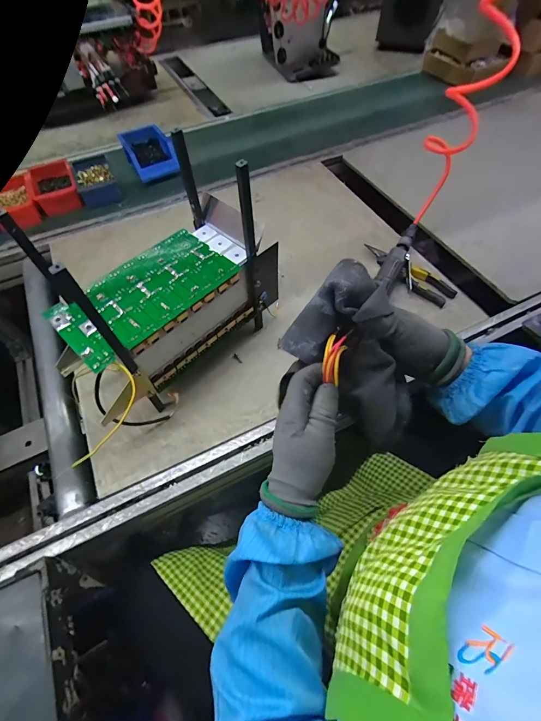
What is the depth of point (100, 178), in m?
0.817
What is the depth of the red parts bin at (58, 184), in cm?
80.2
